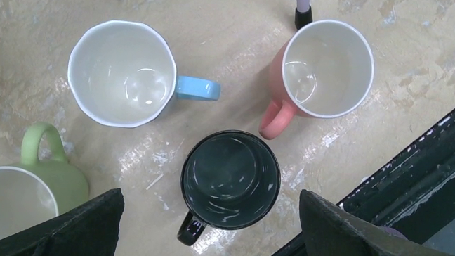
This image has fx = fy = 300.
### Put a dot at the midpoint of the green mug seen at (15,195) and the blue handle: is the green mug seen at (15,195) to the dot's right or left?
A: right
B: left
B: left

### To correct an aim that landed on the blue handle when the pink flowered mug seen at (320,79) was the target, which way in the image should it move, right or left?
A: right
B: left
A: right

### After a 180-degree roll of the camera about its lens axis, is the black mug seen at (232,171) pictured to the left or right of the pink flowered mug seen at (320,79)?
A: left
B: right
B: right

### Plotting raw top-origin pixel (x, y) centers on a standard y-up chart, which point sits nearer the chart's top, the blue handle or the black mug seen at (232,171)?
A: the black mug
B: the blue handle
A: the black mug

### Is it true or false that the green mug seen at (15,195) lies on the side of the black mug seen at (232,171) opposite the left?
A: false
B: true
A: false

